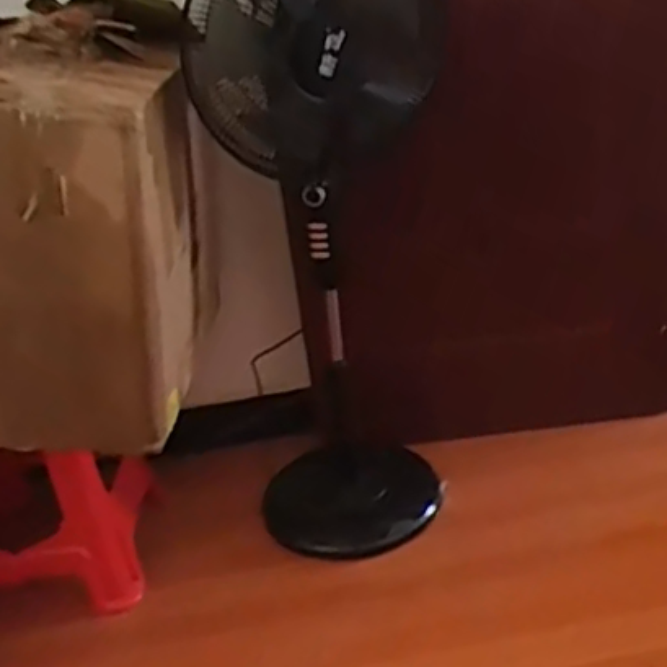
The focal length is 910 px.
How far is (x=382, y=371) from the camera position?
173.1cm

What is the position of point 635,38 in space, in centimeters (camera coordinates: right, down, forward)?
(54.3, -53.1, 161.3)

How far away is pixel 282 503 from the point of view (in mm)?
1776

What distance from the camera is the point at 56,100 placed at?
1136 millimetres

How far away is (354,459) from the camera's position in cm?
181.0

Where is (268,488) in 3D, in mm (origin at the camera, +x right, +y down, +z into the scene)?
(-126, 301, 1783)

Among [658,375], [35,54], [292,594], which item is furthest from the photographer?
[658,375]

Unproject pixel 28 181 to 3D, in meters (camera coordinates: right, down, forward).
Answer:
(-0.375, -0.187, 1.151)

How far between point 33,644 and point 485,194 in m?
1.101

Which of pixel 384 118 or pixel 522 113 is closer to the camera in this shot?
pixel 384 118

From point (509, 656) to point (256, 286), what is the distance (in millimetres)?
919

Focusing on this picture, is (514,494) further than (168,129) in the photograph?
Yes

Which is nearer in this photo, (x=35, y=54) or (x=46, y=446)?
(x=35, y=54)

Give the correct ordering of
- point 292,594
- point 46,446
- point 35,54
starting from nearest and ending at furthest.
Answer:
point 35,54 → point 46,446 → point 292,594

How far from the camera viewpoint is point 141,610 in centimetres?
161.4

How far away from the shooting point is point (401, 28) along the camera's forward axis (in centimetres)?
131.2

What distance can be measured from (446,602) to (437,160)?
2.621 ft

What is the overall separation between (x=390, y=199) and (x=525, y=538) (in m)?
0.691

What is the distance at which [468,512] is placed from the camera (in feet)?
5.766

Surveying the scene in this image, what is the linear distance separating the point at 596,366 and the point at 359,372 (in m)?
0.524

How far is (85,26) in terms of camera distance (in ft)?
4.185

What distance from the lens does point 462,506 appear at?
1771mm

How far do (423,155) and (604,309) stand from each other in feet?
1.771
